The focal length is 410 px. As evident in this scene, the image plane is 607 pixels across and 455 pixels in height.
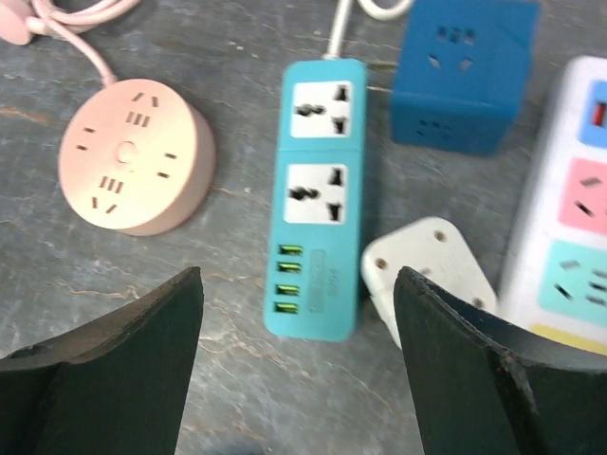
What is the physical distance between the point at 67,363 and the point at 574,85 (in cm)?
24.2

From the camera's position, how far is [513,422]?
6.5 centimetres

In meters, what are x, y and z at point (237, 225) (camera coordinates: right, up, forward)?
(-0.043, 0.002, 0.266)

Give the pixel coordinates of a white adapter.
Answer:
[424, 270]

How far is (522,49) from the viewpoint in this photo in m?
0.185

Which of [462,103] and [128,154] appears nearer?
[462,103]

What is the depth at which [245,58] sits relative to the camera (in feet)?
0.933

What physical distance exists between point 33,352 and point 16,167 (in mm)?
302

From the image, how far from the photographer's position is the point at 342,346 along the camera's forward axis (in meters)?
0.239

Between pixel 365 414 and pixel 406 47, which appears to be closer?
pixel 406 47

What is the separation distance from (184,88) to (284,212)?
13.3 centimetres

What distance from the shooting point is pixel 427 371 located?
108mm

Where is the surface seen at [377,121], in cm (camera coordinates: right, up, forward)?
(4.6, 6.6, 25.6)

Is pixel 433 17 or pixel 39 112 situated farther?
pixel 39 112

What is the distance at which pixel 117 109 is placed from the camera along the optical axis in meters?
0.266

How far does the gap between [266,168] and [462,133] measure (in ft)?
0.394

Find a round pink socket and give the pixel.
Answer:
(137, 156)

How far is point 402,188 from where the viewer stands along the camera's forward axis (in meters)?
0.246

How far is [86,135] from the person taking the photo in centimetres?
26.8
